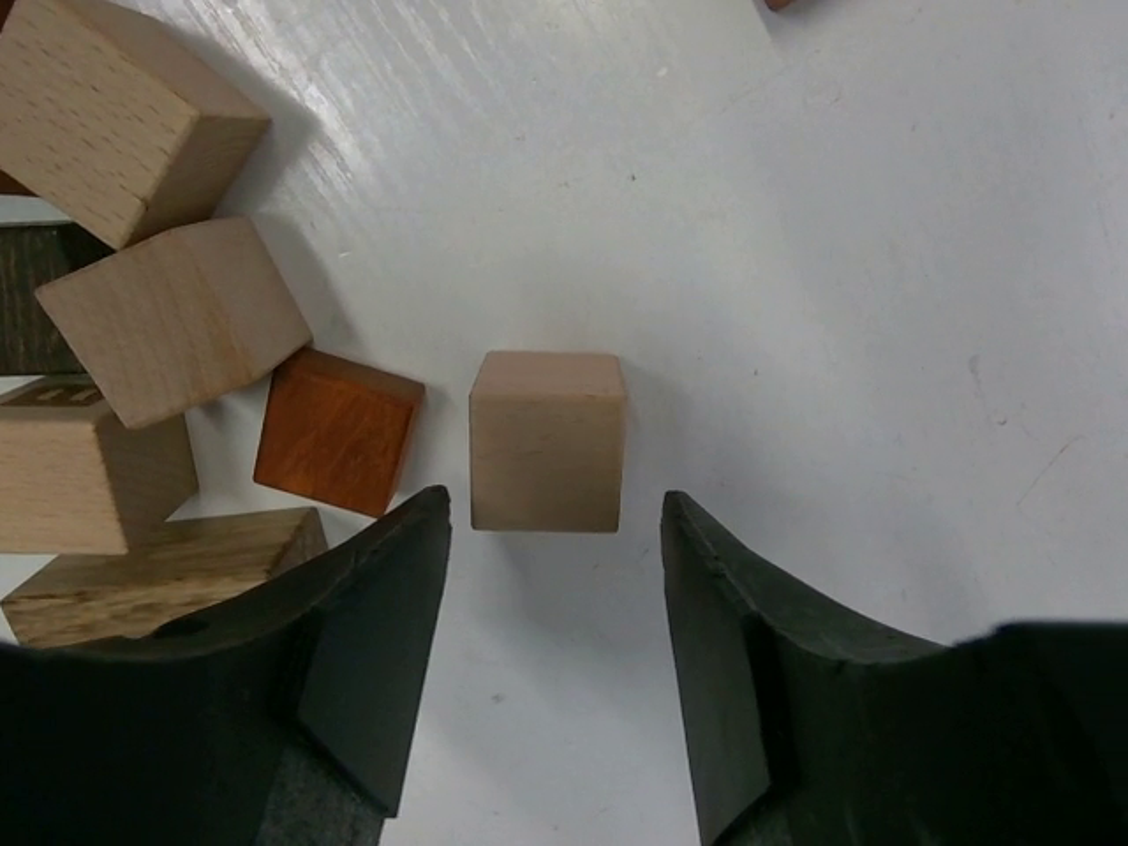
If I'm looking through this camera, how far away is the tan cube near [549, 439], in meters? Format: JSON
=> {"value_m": 0.128}
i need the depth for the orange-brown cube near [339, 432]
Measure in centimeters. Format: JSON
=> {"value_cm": 14.8}
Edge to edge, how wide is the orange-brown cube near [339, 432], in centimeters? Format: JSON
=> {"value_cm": 3.0}
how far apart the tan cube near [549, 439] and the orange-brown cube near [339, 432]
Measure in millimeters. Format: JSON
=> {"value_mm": 49}
